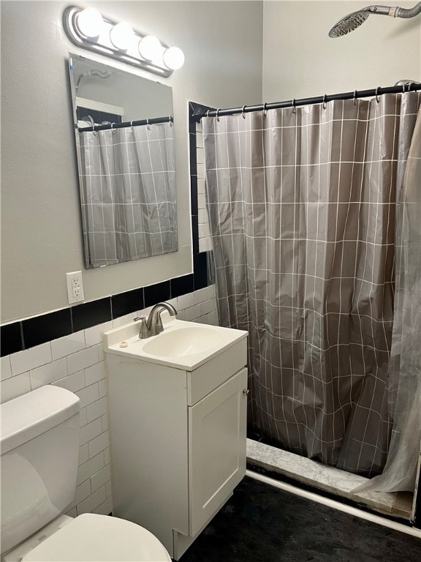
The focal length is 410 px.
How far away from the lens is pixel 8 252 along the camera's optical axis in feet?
4.31

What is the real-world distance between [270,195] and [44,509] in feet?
5.36

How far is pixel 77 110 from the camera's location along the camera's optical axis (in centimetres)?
148

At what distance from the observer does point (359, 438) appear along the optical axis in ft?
6.87

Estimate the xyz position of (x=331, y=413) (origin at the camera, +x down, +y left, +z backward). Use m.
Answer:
(0.68, -0.63, -2.11)

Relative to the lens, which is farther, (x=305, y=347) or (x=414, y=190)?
(x=305, y=347)

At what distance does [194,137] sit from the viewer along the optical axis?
2131mm

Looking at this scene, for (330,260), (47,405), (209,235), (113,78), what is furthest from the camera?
(209,235)

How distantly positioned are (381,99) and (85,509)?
7.00ft

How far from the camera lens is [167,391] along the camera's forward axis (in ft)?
5.15

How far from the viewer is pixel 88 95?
152 cm

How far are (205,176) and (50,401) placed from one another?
1.40 meters

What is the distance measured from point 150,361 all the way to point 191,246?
0.80 m

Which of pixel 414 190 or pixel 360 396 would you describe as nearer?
pixel 414 190

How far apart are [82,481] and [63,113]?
143cm

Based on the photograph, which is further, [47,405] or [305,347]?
[305,347]

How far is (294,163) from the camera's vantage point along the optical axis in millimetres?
2000

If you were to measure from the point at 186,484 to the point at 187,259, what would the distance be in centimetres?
108

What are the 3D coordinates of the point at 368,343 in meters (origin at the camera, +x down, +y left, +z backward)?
(0.31, -0.78, -2.01)

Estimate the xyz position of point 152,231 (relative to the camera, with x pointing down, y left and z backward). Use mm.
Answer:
(-232, 274, -1917)

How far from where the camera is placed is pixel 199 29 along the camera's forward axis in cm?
207

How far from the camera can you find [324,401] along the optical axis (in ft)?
6.89

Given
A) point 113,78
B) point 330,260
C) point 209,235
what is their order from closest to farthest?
point 113,78 → point 330,260 → point 209,235
